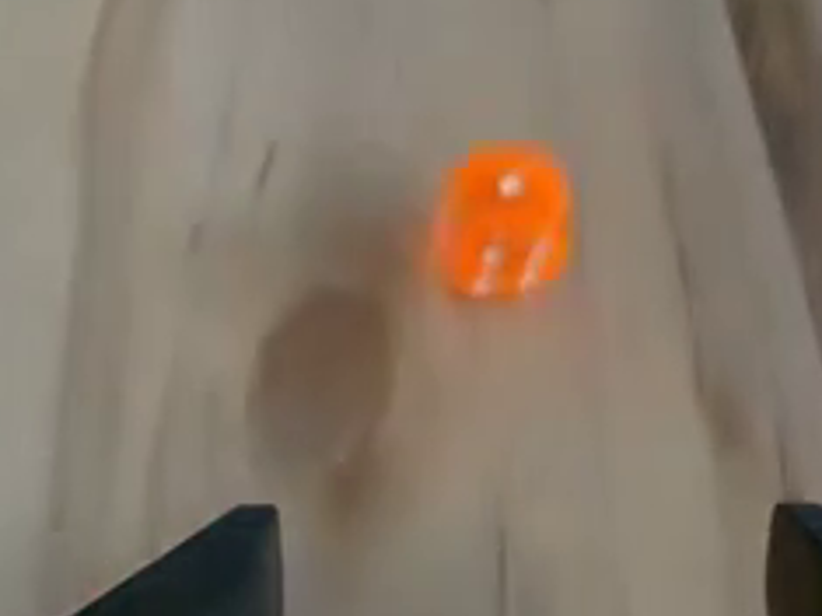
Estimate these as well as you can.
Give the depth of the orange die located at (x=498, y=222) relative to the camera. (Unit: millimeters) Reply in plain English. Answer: The camera sees the orange die located at (x=498, y=222) at a depth of 135 mm.
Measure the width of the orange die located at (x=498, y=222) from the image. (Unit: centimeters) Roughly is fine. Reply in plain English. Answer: The orange die located at (x=498, y=222) measures 2 cm across.
